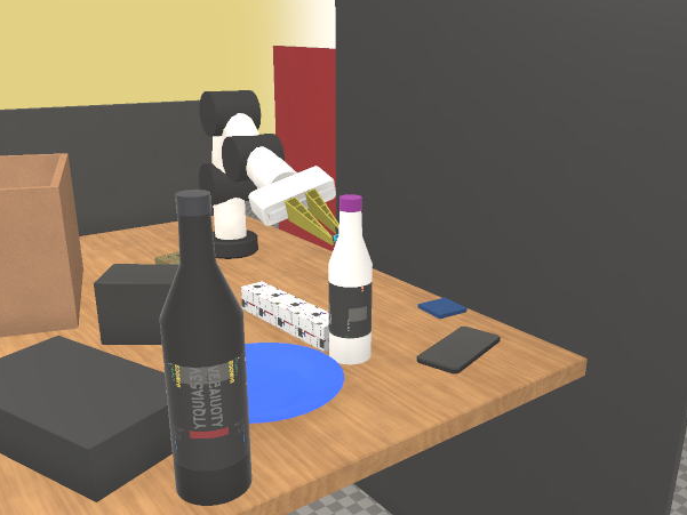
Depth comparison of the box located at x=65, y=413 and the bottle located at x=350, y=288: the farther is the bottle.
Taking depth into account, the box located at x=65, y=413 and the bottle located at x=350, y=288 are 38 centimeters apart.
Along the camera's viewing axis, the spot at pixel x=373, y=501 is 210 centimeters out.
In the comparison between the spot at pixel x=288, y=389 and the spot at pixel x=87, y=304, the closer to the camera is the spot at pixel x=288, y=389.
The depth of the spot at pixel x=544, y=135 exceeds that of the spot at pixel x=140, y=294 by 35 centimeters.
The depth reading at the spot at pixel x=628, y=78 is 119 centimeters.
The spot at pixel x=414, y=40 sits 161 centimeters from the camera.
